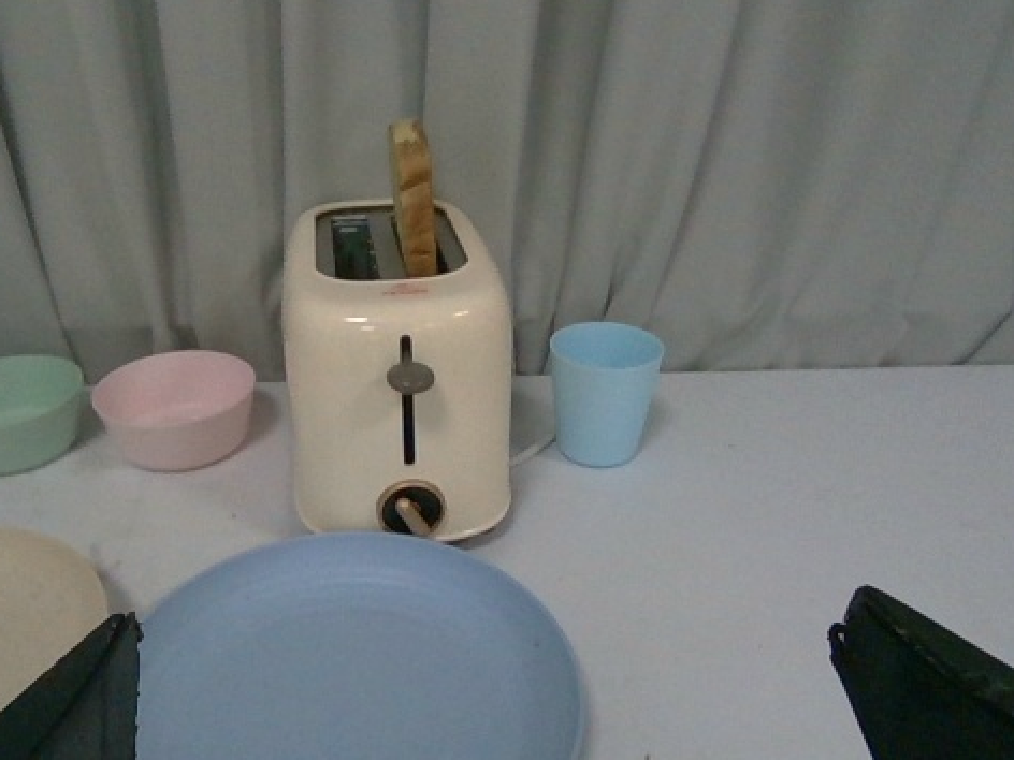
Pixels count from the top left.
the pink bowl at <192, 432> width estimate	11.0 cm.
